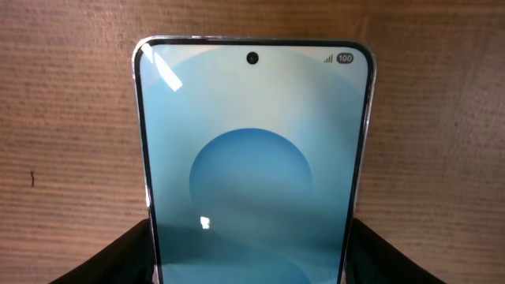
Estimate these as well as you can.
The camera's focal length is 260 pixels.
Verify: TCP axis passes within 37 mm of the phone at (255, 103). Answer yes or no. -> No
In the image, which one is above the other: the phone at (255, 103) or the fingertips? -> The phone at (255, 103)
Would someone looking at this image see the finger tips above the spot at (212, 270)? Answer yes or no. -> Yes
